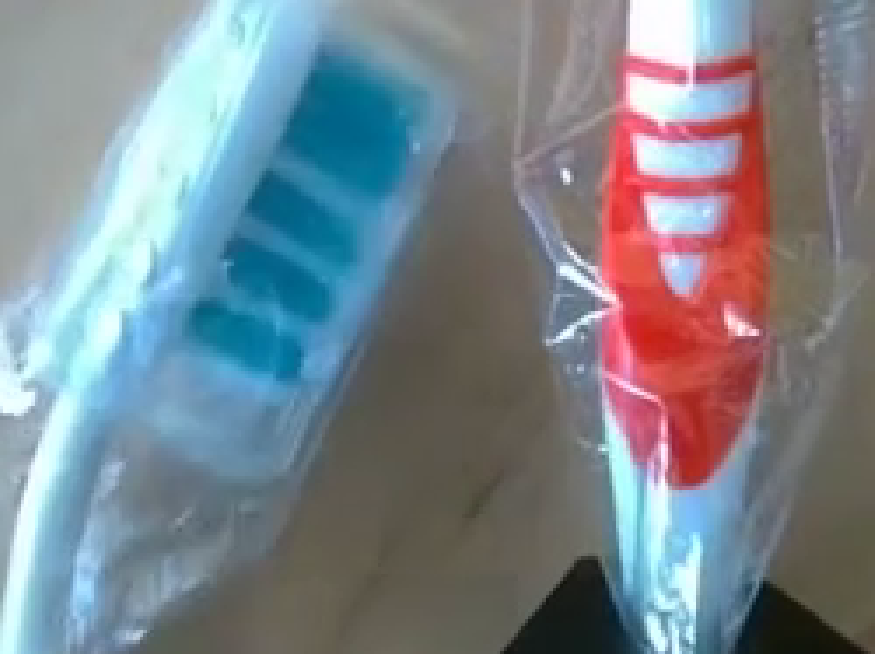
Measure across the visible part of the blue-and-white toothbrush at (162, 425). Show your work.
Real size ≈ 2.3 cm
Edges: (26, 347), (266, 485)
Size in the image = √((266 - 26)² + (485 - 347)²) = 277 px
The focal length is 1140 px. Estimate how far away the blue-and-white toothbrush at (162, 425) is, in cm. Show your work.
Depth = focal length · real size / size in the image = 1140 · 2.3 / 277 = 9.5 cm
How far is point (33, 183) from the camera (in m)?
0.097
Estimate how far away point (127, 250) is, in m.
0.092
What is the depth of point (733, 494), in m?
0.086
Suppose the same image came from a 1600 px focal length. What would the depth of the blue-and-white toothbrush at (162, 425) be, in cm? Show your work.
Depth = focal length · real size / size in the image = 1600 · 2.3 / 277 = 13.3 cm
